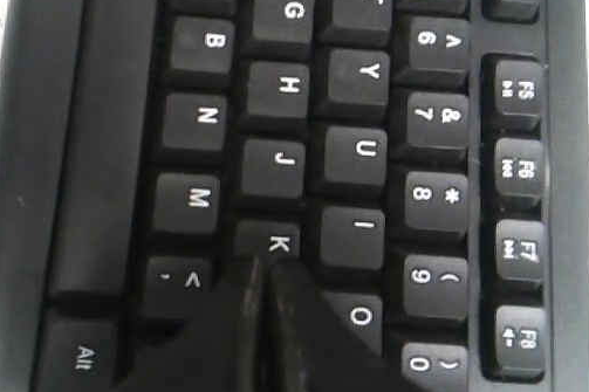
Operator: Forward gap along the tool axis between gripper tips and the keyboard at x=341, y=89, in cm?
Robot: ~3.5 centimeters.
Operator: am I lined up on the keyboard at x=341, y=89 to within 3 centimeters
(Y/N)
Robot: N.
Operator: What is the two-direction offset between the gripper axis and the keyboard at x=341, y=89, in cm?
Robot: 1.9 centimeters to the right, 4.2 centimeters up.
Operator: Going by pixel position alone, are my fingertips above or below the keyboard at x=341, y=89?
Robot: Below.
